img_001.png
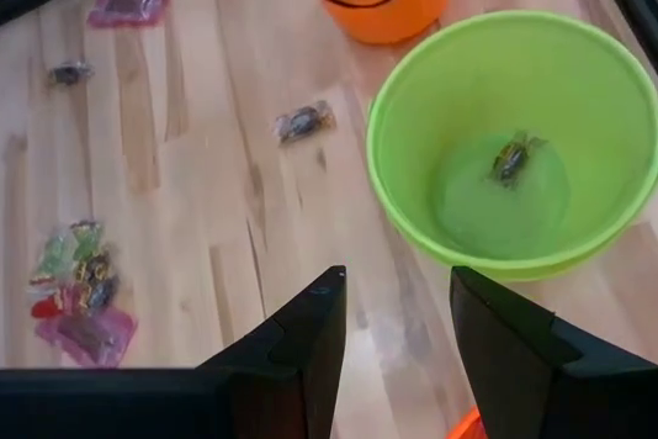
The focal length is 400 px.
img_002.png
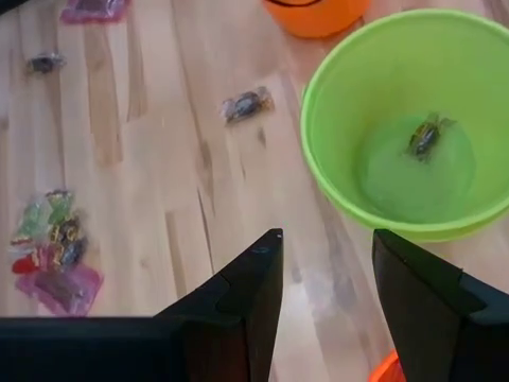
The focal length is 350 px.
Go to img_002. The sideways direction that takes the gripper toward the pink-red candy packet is left.
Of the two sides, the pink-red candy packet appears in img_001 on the left.
